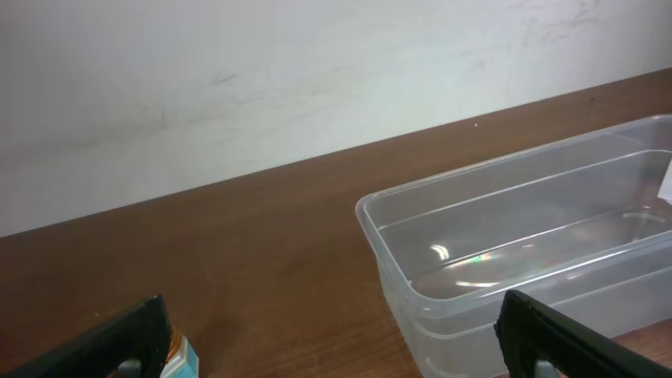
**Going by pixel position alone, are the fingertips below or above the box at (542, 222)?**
Below.

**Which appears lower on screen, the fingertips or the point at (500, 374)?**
The point at (500, 374).

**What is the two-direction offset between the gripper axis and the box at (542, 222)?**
21cm right / 11cm down.

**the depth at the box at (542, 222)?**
34cm.

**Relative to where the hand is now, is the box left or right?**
Right.

